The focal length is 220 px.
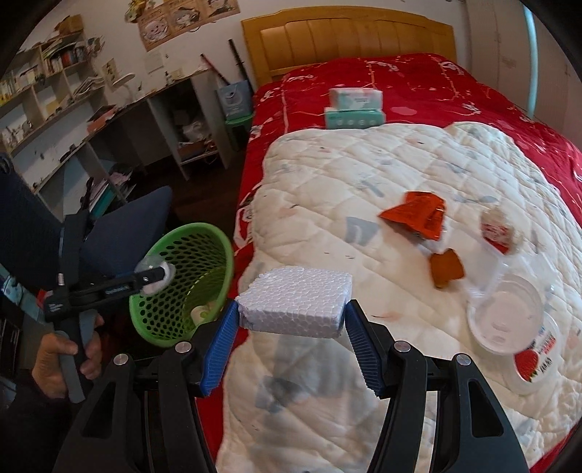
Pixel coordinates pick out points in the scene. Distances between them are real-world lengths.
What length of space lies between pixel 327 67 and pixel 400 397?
5.084ft

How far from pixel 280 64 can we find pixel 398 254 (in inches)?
65.70

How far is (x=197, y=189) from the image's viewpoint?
1454 mm

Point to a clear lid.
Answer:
[506, 317]

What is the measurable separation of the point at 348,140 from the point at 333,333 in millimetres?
418

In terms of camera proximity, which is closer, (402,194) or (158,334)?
(402,194)

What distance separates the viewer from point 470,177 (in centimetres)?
30.0

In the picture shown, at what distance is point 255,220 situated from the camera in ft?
1.114

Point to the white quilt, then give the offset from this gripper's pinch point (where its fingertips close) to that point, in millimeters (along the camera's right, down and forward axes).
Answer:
(364, 175), offset (115, -151, 198)

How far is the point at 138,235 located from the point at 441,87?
5.399 ft

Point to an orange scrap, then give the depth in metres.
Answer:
(447,269), 0.195 metres

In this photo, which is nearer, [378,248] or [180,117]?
[378,248]

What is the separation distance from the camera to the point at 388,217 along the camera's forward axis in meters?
0.256

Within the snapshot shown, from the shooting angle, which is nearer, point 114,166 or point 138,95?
point 138,95

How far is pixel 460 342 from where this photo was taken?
15.1 centimetres

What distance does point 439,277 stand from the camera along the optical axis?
19.7 cm

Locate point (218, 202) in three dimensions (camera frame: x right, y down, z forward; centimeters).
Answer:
(-43.9, -27.7, 130.0)

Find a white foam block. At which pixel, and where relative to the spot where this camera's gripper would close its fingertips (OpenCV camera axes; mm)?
[295, 302], offset (1, -8, -14)

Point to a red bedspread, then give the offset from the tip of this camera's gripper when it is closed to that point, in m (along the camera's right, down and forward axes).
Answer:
(418, 84), offset (0.743, -0.985, 0.746)

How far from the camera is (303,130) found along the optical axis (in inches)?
19.24

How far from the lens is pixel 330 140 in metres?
0.418

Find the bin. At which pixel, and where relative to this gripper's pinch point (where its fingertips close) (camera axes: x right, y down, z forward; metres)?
(204, 262), offset (-0.223, 0.001, 0.417)

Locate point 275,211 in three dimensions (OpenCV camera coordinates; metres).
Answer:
(-0.021, -0.050, 0.308)
